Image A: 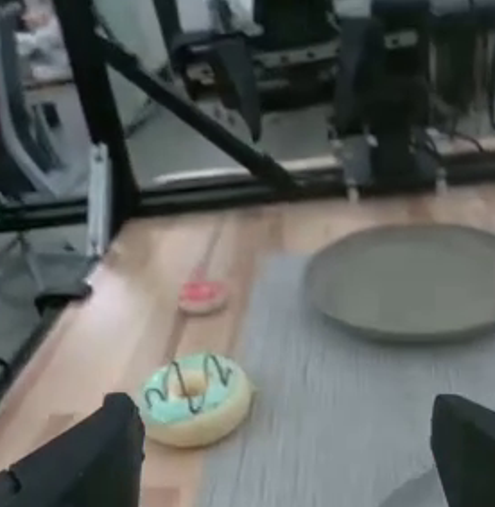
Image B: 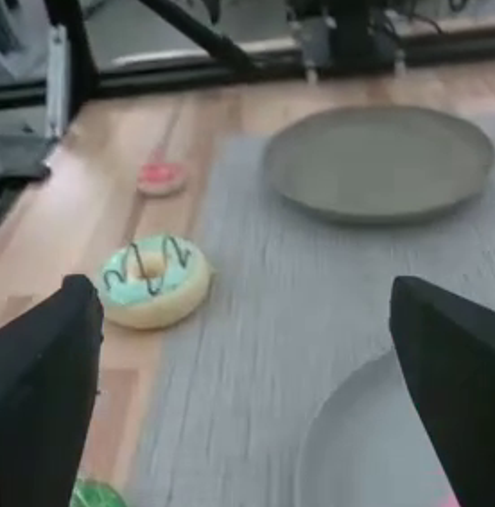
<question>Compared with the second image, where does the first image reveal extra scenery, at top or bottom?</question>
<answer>top</answer>
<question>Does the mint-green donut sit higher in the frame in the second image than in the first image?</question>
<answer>yes</answer>
